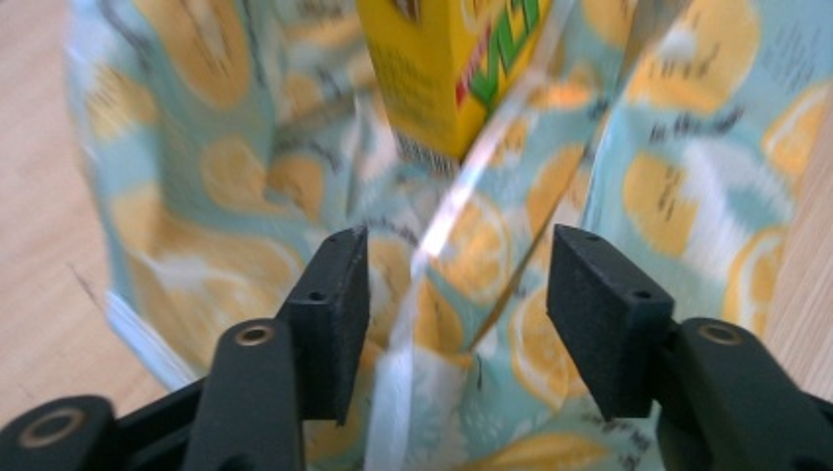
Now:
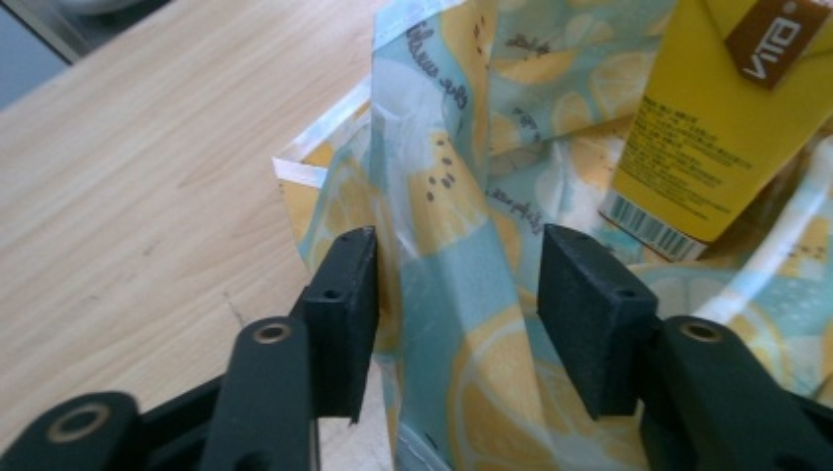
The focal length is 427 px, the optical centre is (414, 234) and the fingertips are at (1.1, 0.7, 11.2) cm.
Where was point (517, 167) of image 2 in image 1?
[331, 122]
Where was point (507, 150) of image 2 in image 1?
[314, 107]
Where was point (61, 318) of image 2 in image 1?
out of view
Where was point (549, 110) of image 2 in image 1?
[345, 68]
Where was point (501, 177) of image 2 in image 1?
[317, 131]
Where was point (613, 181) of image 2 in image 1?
[387, 119]
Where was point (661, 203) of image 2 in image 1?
[417, 130]
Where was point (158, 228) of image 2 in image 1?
[3, 215]
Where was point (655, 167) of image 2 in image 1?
[400, 100]
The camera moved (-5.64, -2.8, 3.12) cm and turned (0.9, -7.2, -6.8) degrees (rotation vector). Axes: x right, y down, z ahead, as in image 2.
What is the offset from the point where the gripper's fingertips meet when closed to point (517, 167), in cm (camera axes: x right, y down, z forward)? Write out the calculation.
Same point in image 1: (331, 122)
Lens distortion: small
Corrected for the turn = (331, 122) rotated by (-0.9, 7.2, 6.8) degrees = (399, 125)
Disparity in x = 399 - 517 = -118 px
Pixels from centre = 399 - 414 = -15 px
Depth = (focal length × move right - pixels from centre × move ahead) / disparity = (427 × (-5.64) - (-15) × 3.12) / (-118) = (-2408.28 - (-46.8)) / (-118) = -2361.48 / (-118) = 20.0 cm
Right of the camera = (x - centre x) × depth / focal length = (517 - 414) × 20.0 / 427 = 4.8 cm
Down from the camera = (y - centre y) × depth / focal length = (167 - 234) × 20.0 / 427 = -3.1 cm
From the fingertips = (right, down, depth) - fingertips = (4.8, -3.1, 20.0) - (1.1, 0.7, 11.2) = (3.7, -3.8, 8.8) cm
Would the fingertips close on that exact spot? no
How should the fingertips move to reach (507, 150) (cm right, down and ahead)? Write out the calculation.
Same point in image 1: (314, 107)
Lens distortion: small
Corrected for the turn = (314, 107) rotated by (-0.9, 7.2, 6.8) degrees = (384, 109)
Disparity in x = 384 - 507 = -123 px
Pixels from centre = 384 - 414 = -30 px
Depth = (focal length × move right - pixels from centre × move ahead) / disparity = (427 × (-5.64) - (-30) × 3.12) / (-123) = (-2408.28 - (-93.6)) / (-123) = -2314.68 / (-123) = 18.8 cm
Right of the camera = (x - centre x) × depth / focal length = (507 - 414) × 18.8 / 427 = 4.1 cm
Down from the camera = (y - centre y) × depth / focal length = (150 - 234) × 18.8 / 427 = -3.7 cm
From the fingertips = (right, down, depth) - fingertips = (4.1, -3.7, 18.8) - (1.1, 0.7, 11.2) = (3.0, -4.4, 7.6) cm
Would the fingertips close on that exact spot? no
